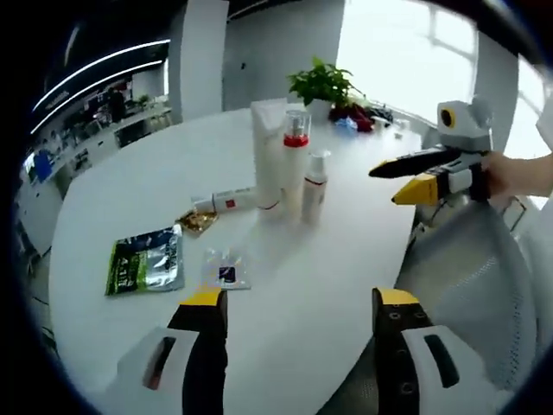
does the tall tube located at column 265, row 154 sit closer to the lens than the white round table located at column 346, row 259 does yep
does point column 172, row 92 sit closer to the lens than point column 164, row 243 does nope
does point column 327, row 275 sit closer to the lens than point column 295, row 187 does yep
does point column 205, row 84 sit closer to the lens than point column 181, row 81 does nope
What's the depth to point column 288, row 197 in inches? Digits only. 11.9
The tall tube located at column 265, row 154 from the white round table located at column 346, row 259, distance in inches? Digits only. 7.3
